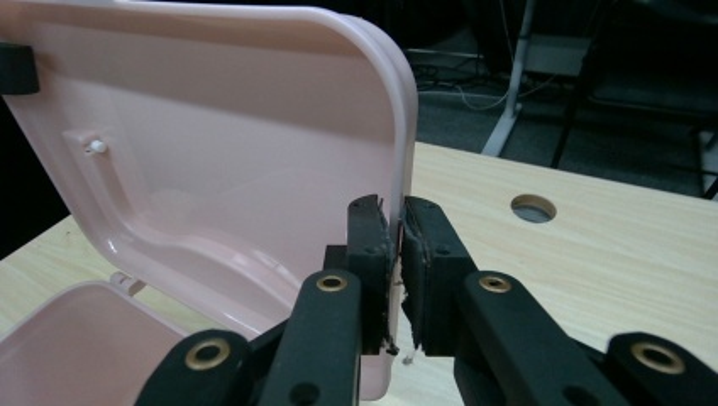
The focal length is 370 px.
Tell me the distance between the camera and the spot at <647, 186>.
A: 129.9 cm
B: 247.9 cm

A

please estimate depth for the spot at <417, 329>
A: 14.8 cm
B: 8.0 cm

B

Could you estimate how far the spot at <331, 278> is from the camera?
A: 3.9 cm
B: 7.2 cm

B

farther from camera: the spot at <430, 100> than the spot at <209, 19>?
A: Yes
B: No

A

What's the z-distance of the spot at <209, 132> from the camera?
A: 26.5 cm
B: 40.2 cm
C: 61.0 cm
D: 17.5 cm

D

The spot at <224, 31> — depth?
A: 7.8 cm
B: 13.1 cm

B

